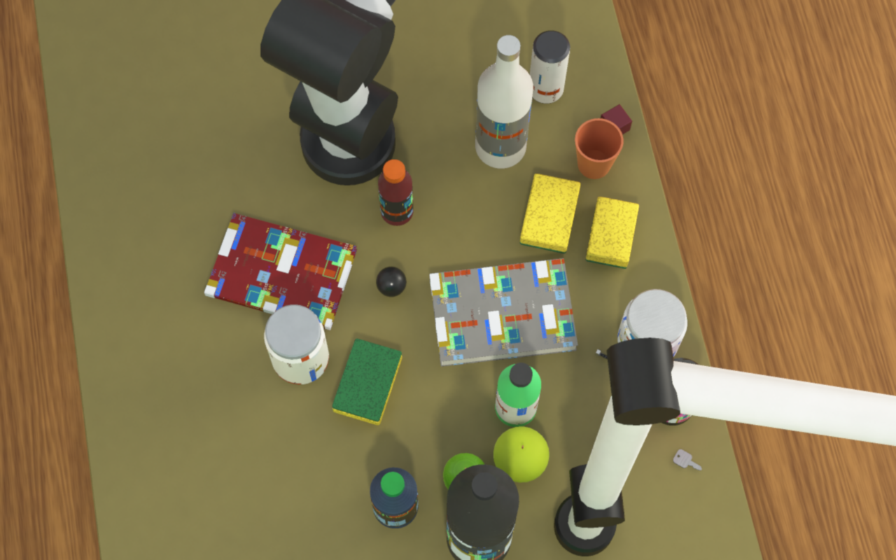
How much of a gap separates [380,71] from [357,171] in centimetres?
18.7

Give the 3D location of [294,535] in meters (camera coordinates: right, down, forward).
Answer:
(-0.208, 0.346, 2.108)

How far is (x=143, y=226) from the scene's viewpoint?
226.7 cm

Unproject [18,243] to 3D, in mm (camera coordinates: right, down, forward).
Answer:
(-874, -75, 3169)

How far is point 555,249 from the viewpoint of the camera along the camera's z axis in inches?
88.39

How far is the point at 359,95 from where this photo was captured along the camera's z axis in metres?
2.101

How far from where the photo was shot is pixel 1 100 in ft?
10.771

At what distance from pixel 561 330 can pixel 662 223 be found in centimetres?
23.2

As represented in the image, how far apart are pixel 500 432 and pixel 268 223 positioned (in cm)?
45.3

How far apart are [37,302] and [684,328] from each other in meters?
1.529

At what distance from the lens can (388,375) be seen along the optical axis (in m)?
2.163

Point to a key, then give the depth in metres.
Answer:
(684,460), 2.143 metres

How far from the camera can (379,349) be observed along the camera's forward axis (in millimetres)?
2176

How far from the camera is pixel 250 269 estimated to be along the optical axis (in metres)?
2.230

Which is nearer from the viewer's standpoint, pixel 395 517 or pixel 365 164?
pixel 395 517

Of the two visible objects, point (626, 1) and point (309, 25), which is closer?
point (309, 25)

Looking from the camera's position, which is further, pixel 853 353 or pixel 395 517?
pixel 853 353

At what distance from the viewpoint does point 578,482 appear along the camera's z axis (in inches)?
75.61
